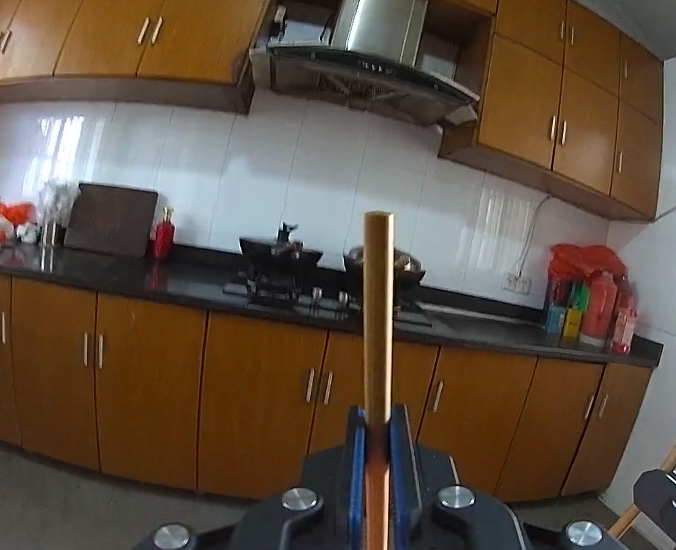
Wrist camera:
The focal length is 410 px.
Roughly how far is the point at column 671, row 213 from the point at column 379, row 308 in the actual scene?
=> About 2.21 m.
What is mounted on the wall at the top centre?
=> A range hood
How far is the point at column 344, row 64 from me, looking through this camera?
=> About 1.32 m.
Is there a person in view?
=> No, nobody is in view.
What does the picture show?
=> A gripper holds a wooden stick upright in a kitchen with wooden cabinets, a dark countertop and two pans on a stove.
